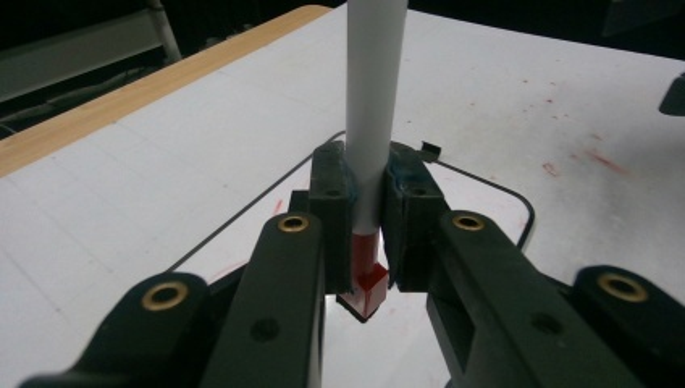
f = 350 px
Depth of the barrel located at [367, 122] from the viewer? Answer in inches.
The depth is 3.4 in.
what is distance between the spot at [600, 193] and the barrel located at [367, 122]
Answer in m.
They're about 0.238 m apart.
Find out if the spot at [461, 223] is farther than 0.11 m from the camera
No
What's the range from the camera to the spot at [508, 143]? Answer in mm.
Roughly 287 mm.
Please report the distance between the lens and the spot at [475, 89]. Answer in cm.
It's about 34.9 cm away.
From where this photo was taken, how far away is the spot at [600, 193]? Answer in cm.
Approximately 24.6 cm.
